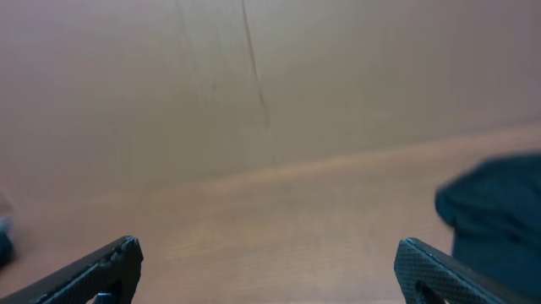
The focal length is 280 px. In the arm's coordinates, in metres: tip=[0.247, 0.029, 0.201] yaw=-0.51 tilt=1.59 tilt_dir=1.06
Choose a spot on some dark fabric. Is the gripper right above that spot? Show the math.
Dark fabric: at (489, 202)
Where the gripper would land: below the picture
Gap right in the picture ≈ 0.260 m
Gap up in the picture ≈ 0.246 m
Picture right, in the arm's axes = (cos(yaw), sin(yaw)) = (cos(-0.51), sin(-0.51)) = (0.873, -0.488)
Picture up, in the arm's axes = (-sin(yaw), cos(yaw)) = (0.488, 0.873)
Move = gap right × picture right + gap up × picture up = 0.260 × (0.873, -0.488) + 0.246 × (0.488, 0.873) = (0.347, 0.088) m
Goal = tip + move = (0.247, 0.029) + (0.347, 0.088) = (0.594, 0.117) m
Distance to move = √(0.347² + 0.088²) = 0.358 m
Lined up (within 0.02 m)? 0.358 ≥ 0.02, so no
